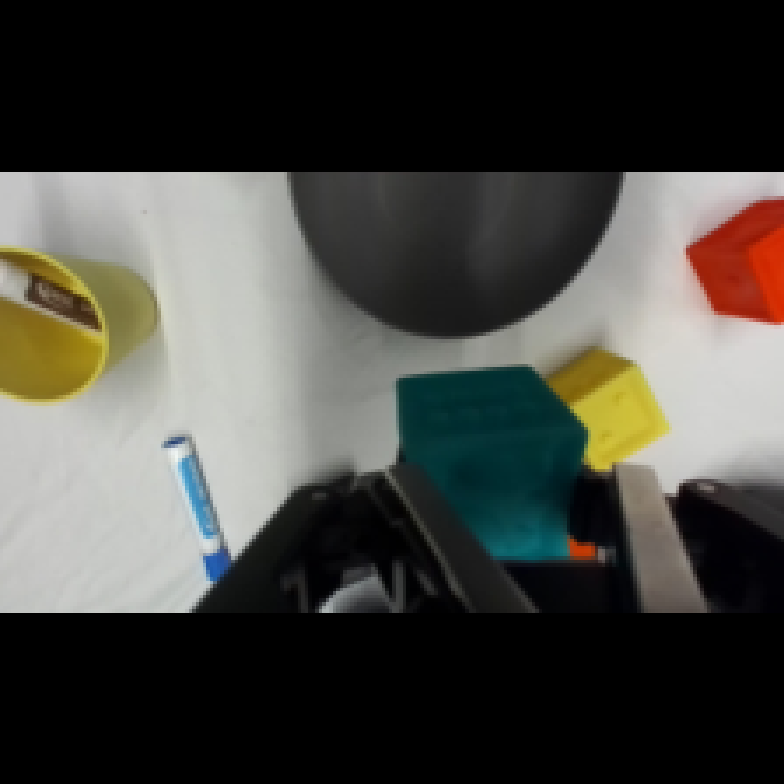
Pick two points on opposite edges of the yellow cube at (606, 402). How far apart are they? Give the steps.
Real size ≈ 7.8 cm
Endpoints: (582, 353), (632, 454)
Size in pixels = √((632 − 582)² + (454 − 353)²) = 113 px
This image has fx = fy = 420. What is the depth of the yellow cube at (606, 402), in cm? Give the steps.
Distance from the camera = focal length × real size ÷ size in pixels = 420 × 7.8 ÷ 113 = 29.0 cm
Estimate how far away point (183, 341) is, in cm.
29.9
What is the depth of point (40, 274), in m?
0.23
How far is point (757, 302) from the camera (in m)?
0.27
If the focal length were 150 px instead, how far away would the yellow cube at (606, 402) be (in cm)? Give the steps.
Distance from the camera = focal length × real size ÷ size in pixels = 150 × 7.8 ÷ 113 = 10.4 cm
